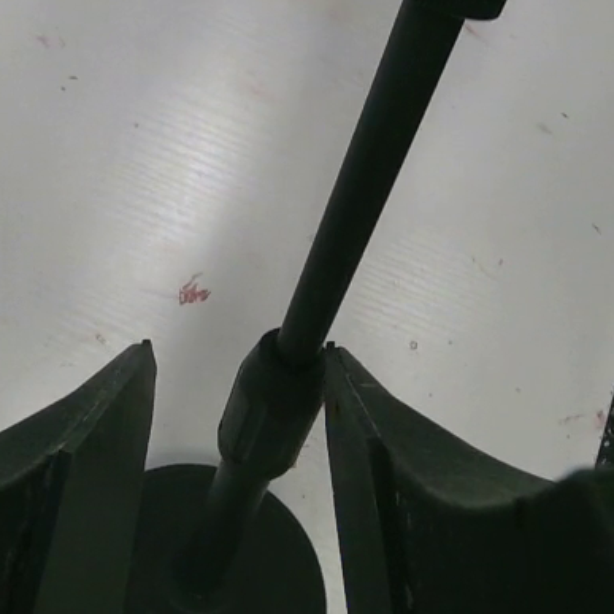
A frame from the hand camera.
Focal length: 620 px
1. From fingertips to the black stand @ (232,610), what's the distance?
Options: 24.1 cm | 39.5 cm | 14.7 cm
14.7 cm
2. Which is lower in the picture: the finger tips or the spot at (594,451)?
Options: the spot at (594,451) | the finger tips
the spot at (594,451)
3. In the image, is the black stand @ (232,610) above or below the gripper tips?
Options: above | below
below
